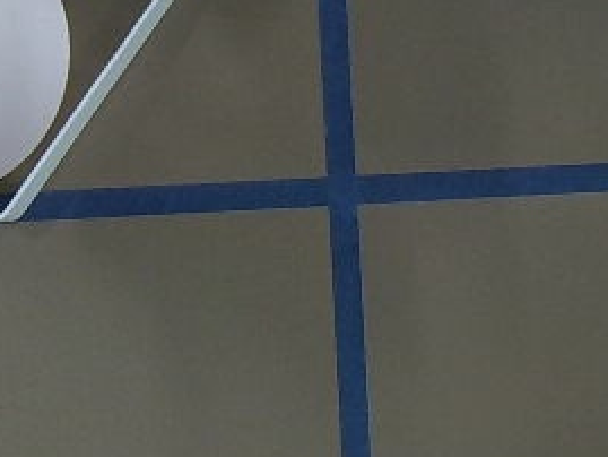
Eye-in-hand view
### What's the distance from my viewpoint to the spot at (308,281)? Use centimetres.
Somewhere near 36.3cm.

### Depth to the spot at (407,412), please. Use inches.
14.2in, roughly.

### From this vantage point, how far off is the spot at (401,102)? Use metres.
I'd estimate 0.361m.

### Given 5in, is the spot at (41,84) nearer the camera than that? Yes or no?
no

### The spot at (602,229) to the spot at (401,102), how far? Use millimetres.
About 82mm apart.

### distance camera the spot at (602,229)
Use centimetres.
Close to 35.4cm.

